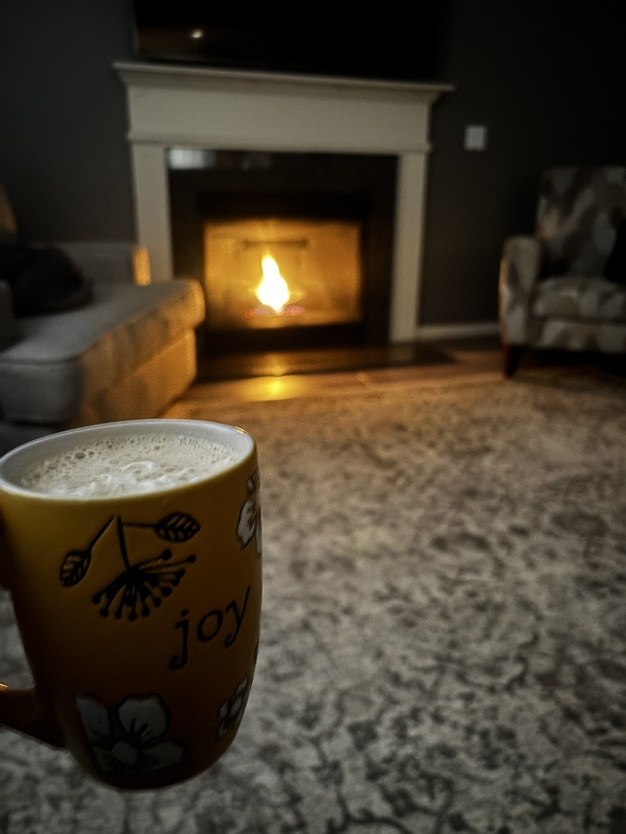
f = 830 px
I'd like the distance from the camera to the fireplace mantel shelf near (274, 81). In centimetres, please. 361.4cm
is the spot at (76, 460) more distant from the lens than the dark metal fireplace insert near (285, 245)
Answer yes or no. no
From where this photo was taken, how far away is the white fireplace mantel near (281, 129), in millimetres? 3721mm
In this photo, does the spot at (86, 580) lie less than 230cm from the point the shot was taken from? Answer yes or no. yes
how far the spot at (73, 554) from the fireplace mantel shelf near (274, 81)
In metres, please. 2.885m
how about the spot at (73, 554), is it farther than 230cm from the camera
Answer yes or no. no
